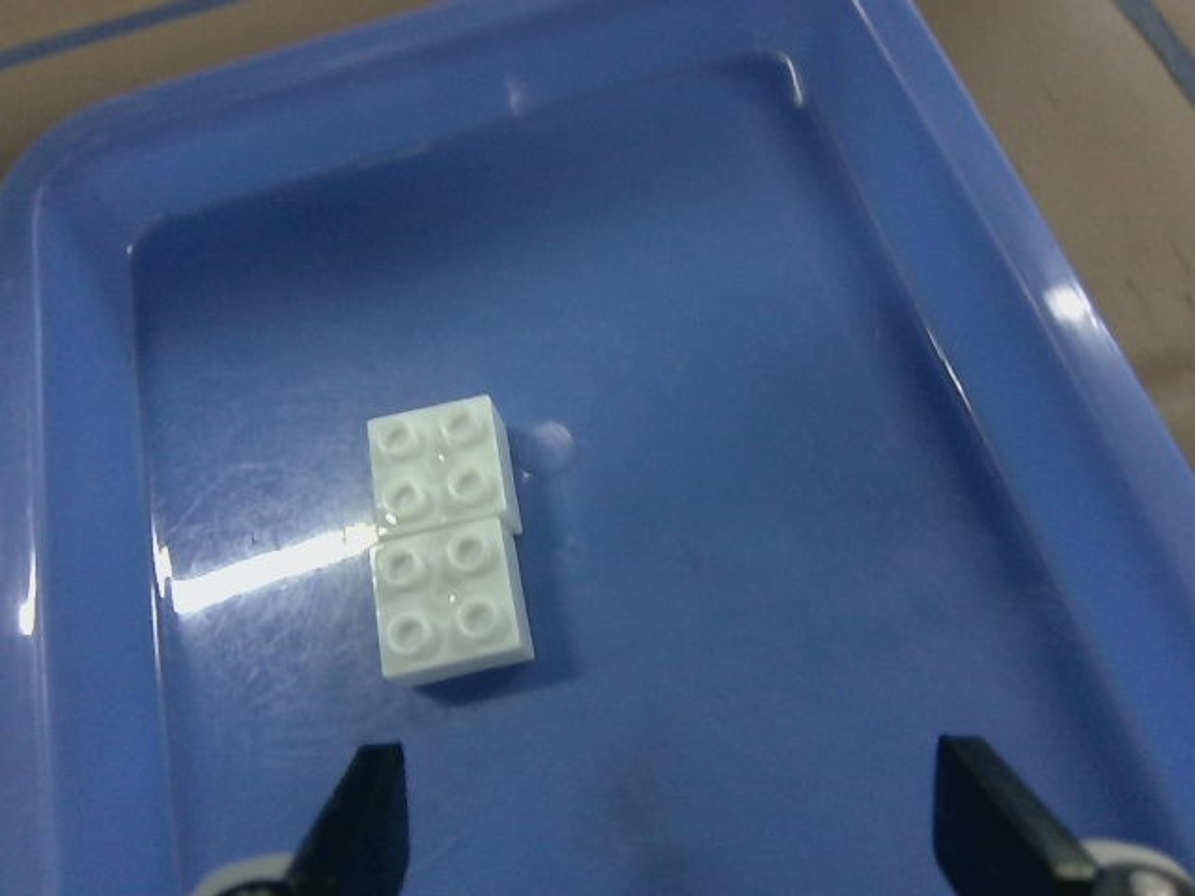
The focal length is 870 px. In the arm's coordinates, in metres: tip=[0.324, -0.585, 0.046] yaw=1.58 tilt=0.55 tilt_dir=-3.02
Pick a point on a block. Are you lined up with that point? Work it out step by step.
Block: pixel (445, 583)
Where the gripper would land: (668, 778)
Gap right in the image ~ -0.050 m
Gap up in the image ~ 0.043 m
Image right, in the arm's axes = (cos(yaw), sin(yaw)) = (cos(1.58), sin(1.58)) = (-0.009, 1.000)
Image up, in the arm's axes = (-sin(yaw), cos(yaw)) = (-1.000, -0.009)
Move = gap right * image right + gap up * image up = -0.050 * (-0.009, 1.000) + 0.043 * (-1.000, -0.009) = (-0.043, -0.050) m
Goal = tip + move = (0.324, -0.585) + (-0.043, -0.050) = (0.281, -0.635) m
Distance to move = sqrt((-0.043)**2 + (-0.050)**2) = 0.066 m
Lined up (within 0.02 m)? 0.066 >= 0.02, so no
